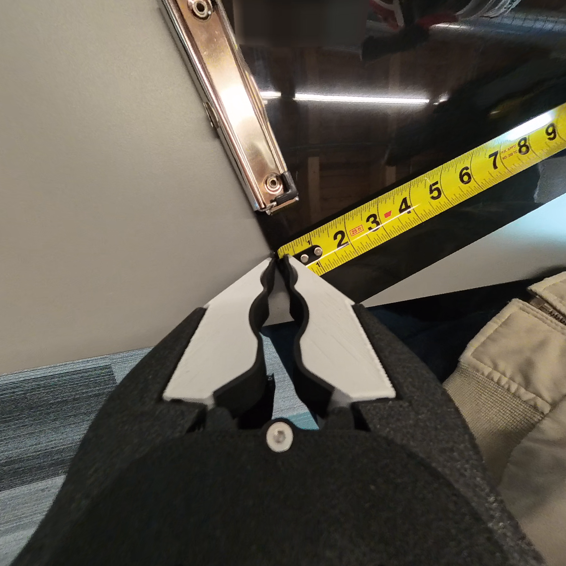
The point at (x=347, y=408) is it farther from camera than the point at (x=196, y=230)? no
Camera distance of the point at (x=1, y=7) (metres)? approximately 0.105 meters
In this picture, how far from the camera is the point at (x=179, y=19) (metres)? approximately 0.115 meters
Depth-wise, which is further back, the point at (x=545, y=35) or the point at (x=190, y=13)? the point at (x=545, y=35)
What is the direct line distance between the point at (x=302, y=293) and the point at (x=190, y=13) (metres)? approximately 0.147 meters
